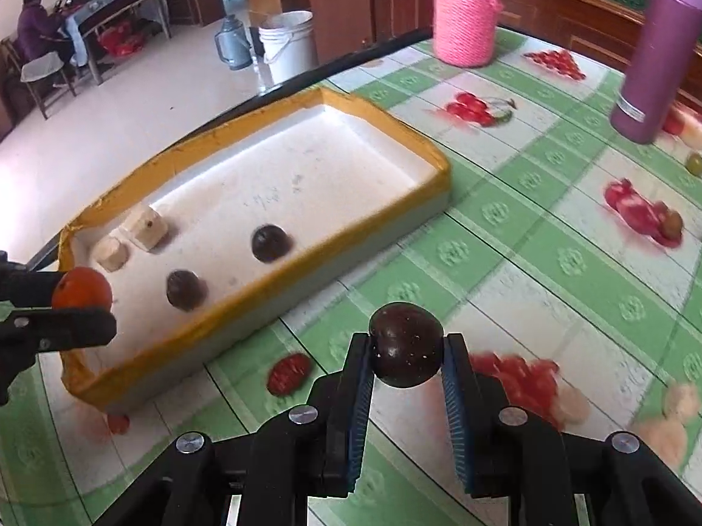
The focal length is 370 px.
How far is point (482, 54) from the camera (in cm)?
41.0
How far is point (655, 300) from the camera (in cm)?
23.1
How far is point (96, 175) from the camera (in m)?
1.495
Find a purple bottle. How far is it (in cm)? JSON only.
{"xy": [659, 56], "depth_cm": 26.7}
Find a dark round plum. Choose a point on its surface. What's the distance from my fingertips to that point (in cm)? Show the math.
Where the fingertips would meet: at (405, 351), depth: about 12.9 cm
Dark round plum: at (406, 351), depth: about 11.1 cm
Forward = object depth - fingertip depth = 11.1 - 12.9 = -1.8 cm
Right of the fingertips: about 0.0 cm
Down from the fingertips: about -0.5 cm
Total distance = sqrt(forward^2 + right^2 + down^2) = sqrt((-1.8)^2 + 0.0^2 + (-0.5)^2) = 1.9 cm
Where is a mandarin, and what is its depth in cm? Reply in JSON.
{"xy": [81, 286], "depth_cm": 12.0}
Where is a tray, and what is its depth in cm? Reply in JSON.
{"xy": [437, 171], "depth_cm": 24.0}
